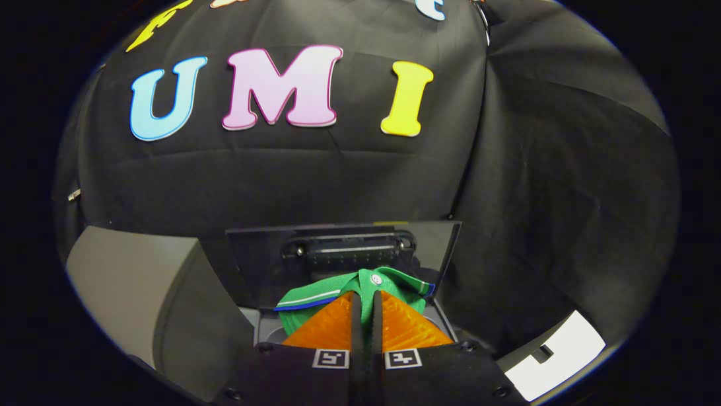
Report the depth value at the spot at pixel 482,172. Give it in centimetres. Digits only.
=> 76.1
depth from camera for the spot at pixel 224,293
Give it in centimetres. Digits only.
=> 24.6
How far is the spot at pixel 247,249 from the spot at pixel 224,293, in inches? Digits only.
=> 3.8
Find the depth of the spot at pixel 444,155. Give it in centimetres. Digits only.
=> 77.7
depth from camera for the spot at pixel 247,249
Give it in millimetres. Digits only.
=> 298
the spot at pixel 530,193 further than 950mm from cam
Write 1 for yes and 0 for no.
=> 0
